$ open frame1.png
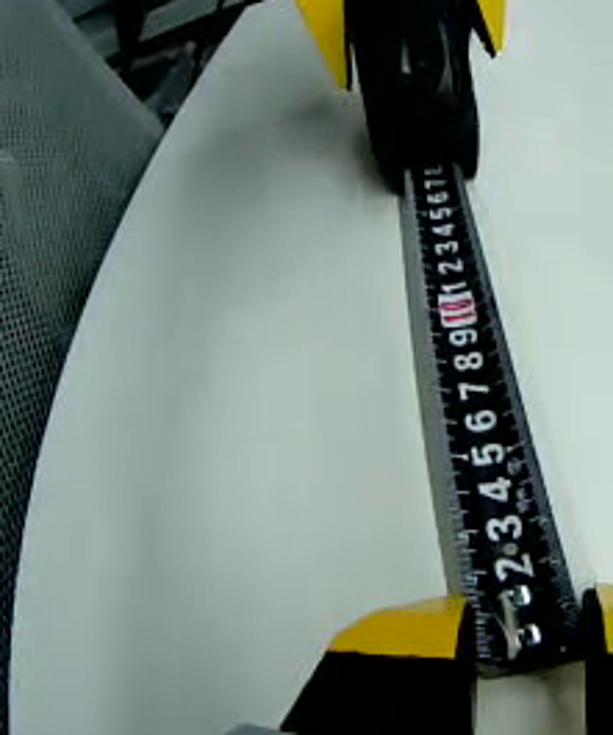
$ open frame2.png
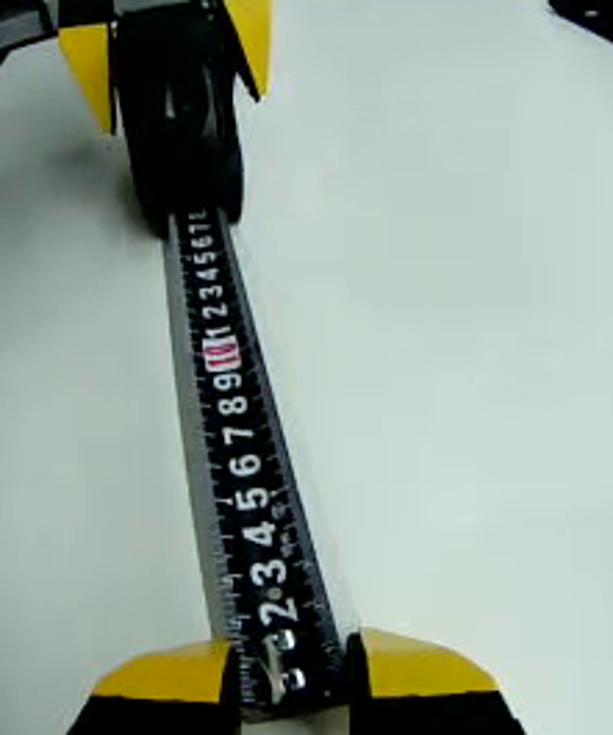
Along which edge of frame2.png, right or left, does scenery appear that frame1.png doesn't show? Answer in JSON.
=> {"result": "right"}
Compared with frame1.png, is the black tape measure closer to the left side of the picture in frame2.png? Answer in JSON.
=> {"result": "yes"}
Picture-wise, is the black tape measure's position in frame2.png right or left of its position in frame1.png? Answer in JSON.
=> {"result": "left"}
